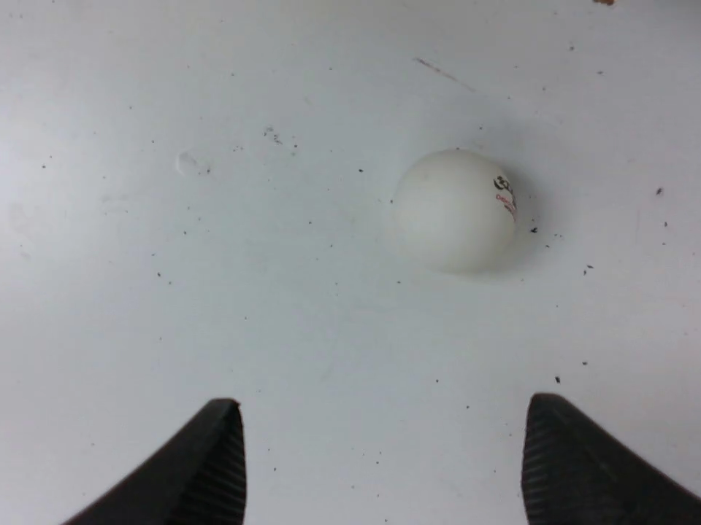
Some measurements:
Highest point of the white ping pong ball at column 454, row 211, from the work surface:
4 cm
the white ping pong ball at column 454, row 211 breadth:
4 cm
